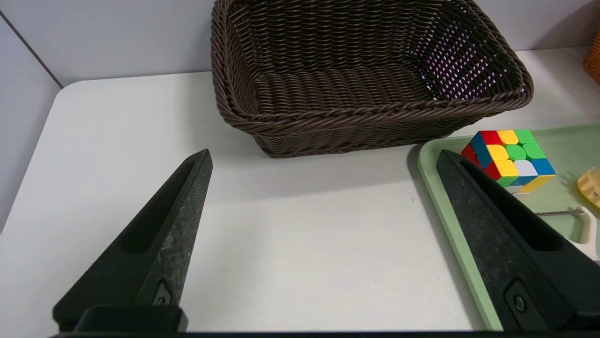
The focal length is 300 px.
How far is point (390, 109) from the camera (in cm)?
25.9
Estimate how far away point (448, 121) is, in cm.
29.9
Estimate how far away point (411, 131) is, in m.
0.319
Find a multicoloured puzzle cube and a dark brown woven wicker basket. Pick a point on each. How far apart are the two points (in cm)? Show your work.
Multicoloured puzzle cube: pixel (505, 151), depth ≈ 28.9 cm
Dark brown woven wicker basket: pixel (347, 75), depth ≈ 41.1 cm
Gap across the image ≈ 17.2 cm
Depth gap = 41.1 − 28.9 = 12.2 cm
Distance = √(gap across the image² + depth gap²) = √(17.2² + 12.2²) = 21.1 cm
